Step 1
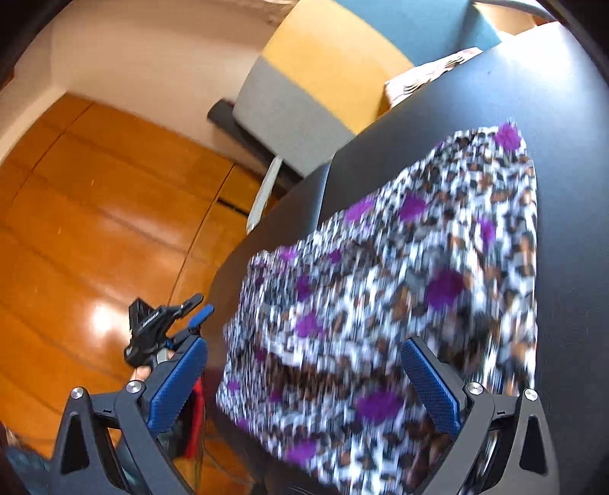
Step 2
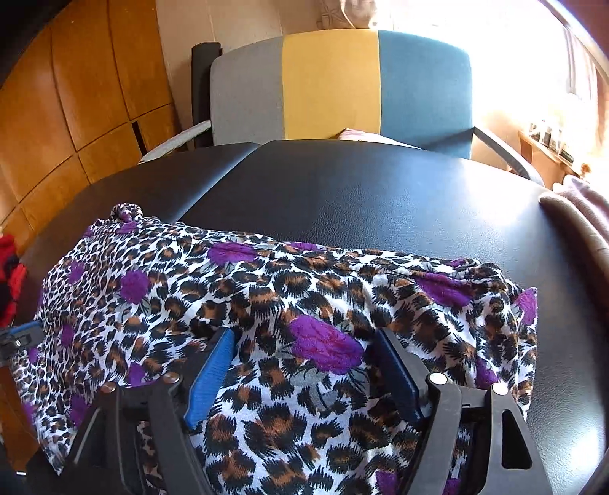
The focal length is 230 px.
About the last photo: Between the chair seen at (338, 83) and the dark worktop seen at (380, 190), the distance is 71.1 cm.
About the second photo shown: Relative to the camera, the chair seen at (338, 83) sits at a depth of 66.2 cm.
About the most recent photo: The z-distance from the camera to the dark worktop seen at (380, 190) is 24.6 cm.
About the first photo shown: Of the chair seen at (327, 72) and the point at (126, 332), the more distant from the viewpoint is the point at (126, 332).
